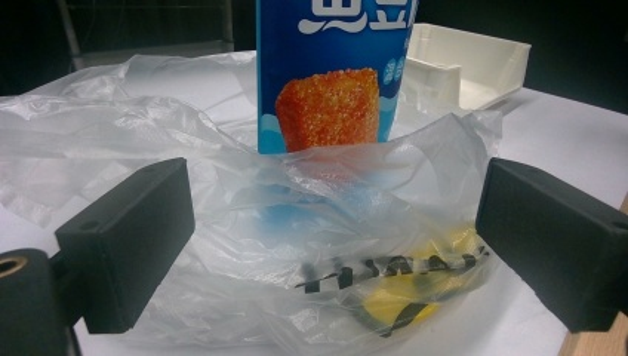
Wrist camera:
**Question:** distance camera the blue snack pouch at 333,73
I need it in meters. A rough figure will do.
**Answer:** 0.18 m

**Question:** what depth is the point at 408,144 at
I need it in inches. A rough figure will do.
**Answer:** 6 in

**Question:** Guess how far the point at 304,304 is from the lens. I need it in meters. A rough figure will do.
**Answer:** 0.14 m

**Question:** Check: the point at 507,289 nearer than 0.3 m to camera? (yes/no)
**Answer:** yes

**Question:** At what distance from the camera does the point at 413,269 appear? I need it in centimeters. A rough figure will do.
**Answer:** 15 cm

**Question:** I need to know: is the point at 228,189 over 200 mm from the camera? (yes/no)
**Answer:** no

